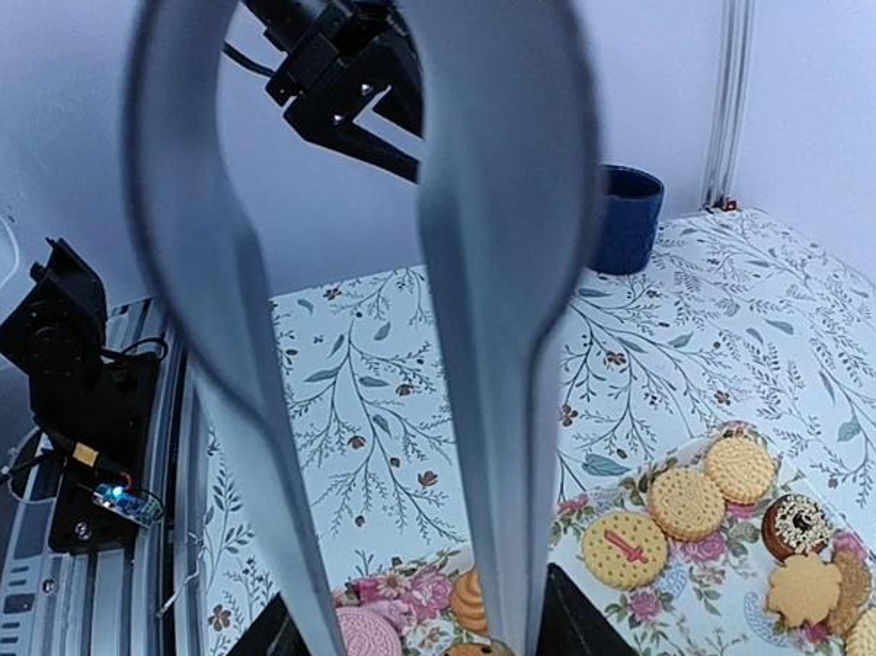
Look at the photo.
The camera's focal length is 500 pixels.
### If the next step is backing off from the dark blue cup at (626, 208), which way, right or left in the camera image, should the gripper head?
left

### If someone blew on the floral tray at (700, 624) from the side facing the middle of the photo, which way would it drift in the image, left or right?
right

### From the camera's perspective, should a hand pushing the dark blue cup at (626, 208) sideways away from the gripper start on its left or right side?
left

